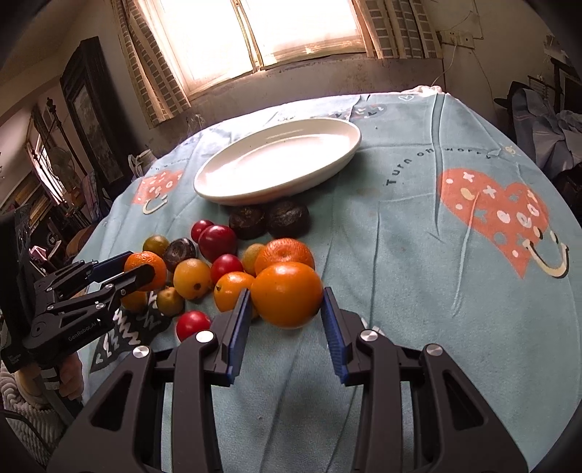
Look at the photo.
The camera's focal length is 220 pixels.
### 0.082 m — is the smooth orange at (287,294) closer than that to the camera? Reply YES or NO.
NO

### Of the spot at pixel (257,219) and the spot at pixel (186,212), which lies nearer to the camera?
the spot at pixel (257,219)

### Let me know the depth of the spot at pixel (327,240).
0.197 m

